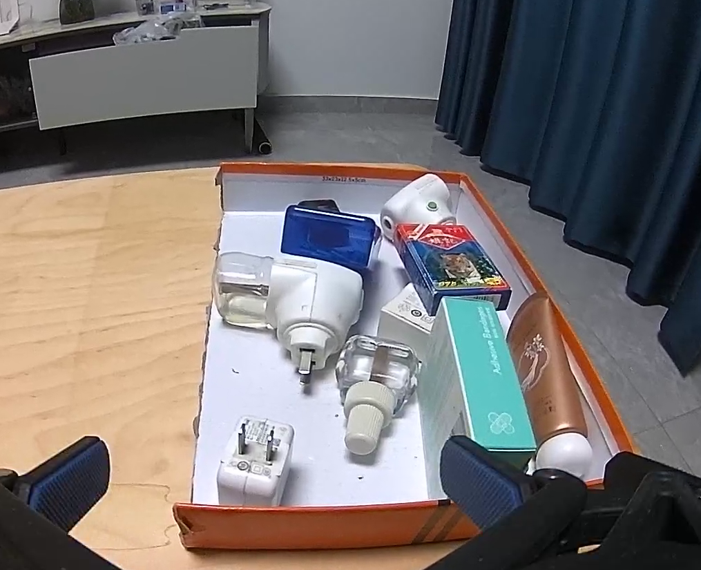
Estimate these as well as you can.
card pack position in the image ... (452, 265)
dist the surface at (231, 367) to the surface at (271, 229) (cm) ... 17.0
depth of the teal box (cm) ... 23.7
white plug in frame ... Yes.
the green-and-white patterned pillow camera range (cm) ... Not in view.
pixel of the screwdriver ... Not in view.
